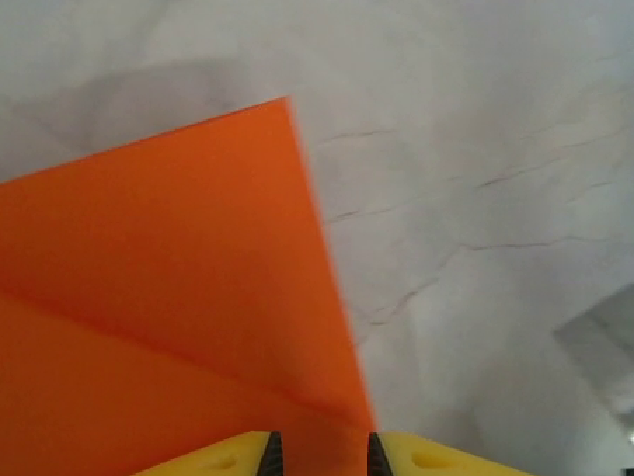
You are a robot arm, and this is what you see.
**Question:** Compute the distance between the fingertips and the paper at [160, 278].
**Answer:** 4.1 cm

